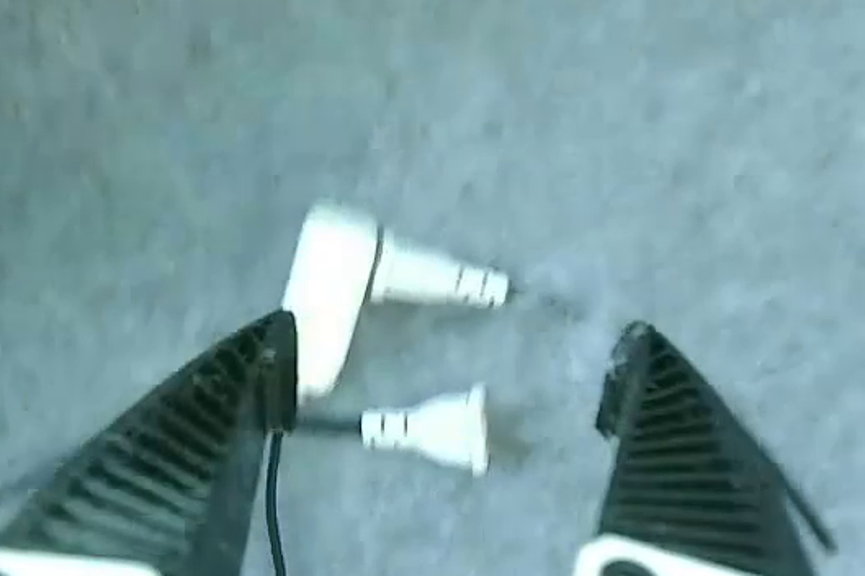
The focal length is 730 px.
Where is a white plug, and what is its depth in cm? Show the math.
Position in the image: (442, 429)
Opposite edges: (362, 436), (486, 429)
Size in pixels = √((486 − 362)² + (436 − 429)²) = 124 px
Real size ≈ 4.0 cm
Depth = focal length × real size ÷ size in pixels = 730 × 4.0 ÷ 124 = 23.5 cm
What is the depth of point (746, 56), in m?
0.203
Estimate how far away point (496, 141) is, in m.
0.217
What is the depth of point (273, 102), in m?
0.225
